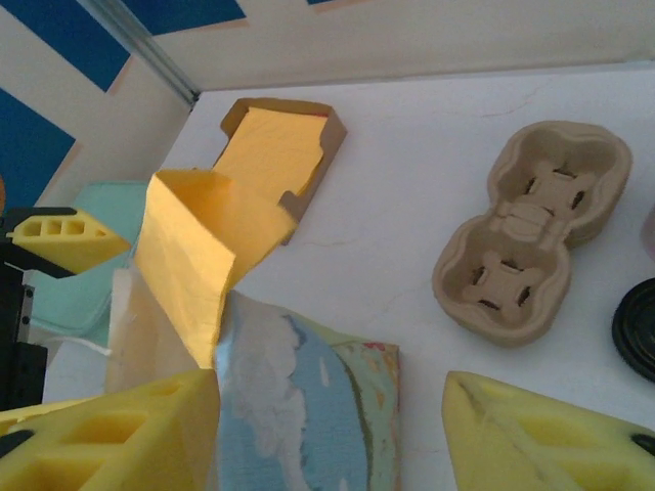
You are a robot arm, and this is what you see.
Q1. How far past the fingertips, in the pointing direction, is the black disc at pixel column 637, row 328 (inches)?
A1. around 7.9 inches

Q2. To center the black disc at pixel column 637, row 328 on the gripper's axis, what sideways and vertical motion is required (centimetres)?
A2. 25.9 centimetres to the right, then 14.1 centimetres down

